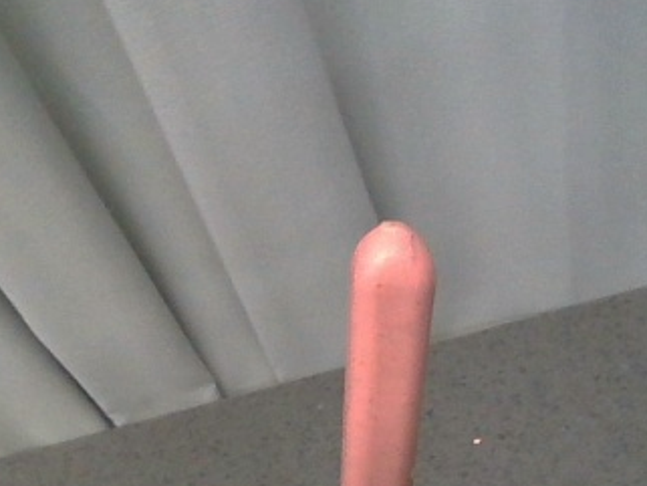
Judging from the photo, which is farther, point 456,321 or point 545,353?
point 456,321

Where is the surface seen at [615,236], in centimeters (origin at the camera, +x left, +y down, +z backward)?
(-17.4, -0.3, -49.2)

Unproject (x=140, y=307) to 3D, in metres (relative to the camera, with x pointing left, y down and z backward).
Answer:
(0.112, 0.039, -0.483)

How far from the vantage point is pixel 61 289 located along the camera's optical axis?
0.452 m

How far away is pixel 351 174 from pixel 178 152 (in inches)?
3.85

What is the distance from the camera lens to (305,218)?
0.446 m

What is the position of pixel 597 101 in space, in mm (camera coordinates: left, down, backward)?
(-140, -71, -430)

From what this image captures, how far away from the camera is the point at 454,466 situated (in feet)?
1.498

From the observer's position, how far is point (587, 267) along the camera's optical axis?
504mm

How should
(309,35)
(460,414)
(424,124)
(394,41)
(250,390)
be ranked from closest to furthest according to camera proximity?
(309,35)
(394,41)
(424,124)
(460,414)
(250,390)

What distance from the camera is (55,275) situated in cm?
44.4

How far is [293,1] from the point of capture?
38.3 centimetres

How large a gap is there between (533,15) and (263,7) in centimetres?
12.8

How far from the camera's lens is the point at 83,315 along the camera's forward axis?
469 mm

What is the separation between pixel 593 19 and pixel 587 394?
20.7 centimetres

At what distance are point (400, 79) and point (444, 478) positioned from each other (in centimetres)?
22.2

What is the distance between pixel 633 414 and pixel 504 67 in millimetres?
204

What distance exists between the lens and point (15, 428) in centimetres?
54.2

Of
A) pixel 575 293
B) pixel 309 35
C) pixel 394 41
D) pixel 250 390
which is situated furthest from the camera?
pixel 250 390

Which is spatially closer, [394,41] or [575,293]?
[394,41]

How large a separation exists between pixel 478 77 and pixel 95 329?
261 millimetres

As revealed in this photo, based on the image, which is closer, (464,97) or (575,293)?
(464,97)

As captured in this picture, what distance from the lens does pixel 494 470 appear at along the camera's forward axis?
448mm
